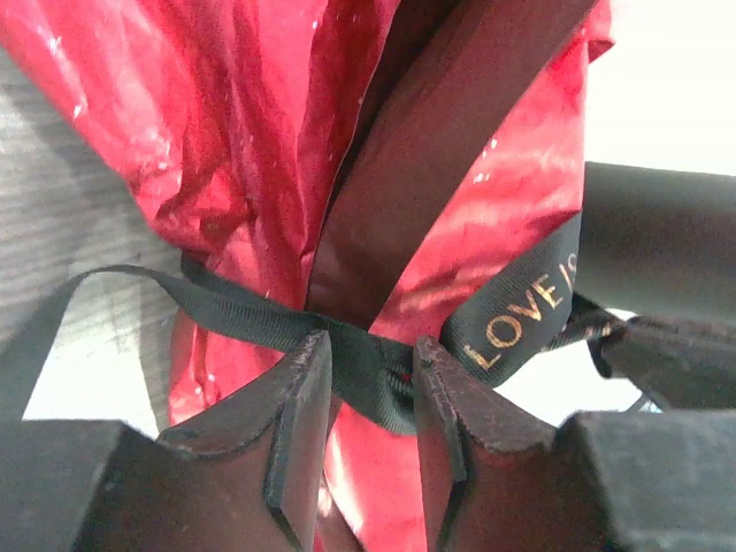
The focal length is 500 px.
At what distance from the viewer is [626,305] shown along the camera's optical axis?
297 millimetres

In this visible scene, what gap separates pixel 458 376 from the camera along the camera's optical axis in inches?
3.94

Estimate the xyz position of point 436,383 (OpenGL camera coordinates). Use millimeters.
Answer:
(13, -21, -96)

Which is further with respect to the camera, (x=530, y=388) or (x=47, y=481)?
(x=530, y=388)

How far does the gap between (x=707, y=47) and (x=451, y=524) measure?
0.620 m

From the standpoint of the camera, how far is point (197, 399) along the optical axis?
0.610 feet

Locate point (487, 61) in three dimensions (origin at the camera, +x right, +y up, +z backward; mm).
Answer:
(30, 54, -124)

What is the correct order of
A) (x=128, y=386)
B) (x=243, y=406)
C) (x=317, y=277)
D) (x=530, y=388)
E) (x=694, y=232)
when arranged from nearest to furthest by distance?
(x=243, y=406) < (x=317, y=277) < (x=128, y=386) < (x=694, y=232) < (x=530, y=388)

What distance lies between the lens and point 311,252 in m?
0.159

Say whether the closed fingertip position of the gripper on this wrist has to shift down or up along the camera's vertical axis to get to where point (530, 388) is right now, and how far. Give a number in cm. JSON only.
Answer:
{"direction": "down", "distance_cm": 6.8}

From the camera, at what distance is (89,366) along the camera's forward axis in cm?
16.3

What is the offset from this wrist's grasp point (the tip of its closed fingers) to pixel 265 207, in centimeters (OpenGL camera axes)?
(-3.5, 4.2, -1.8)

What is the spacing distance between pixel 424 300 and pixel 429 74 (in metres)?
0.063

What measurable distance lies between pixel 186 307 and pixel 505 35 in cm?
12.3

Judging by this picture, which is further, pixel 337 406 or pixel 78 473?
pixel 337 406

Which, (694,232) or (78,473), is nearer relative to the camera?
(78,473)

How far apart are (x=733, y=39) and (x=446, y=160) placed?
632 mm

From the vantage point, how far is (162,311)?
0.176m

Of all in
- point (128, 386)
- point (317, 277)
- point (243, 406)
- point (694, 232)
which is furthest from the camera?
point (694, 232)

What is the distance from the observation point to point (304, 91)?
0.144 m

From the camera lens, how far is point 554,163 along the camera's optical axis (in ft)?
0.480

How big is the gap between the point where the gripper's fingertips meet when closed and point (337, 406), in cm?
2.4

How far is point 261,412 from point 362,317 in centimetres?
6.8

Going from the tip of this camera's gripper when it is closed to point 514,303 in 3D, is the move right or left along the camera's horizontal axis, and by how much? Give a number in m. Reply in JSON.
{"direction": "right", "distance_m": 0.042}

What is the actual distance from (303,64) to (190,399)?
124mm

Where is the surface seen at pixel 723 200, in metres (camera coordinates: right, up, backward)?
(0.189, 0.040, -0.258)

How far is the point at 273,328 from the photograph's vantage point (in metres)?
0.149
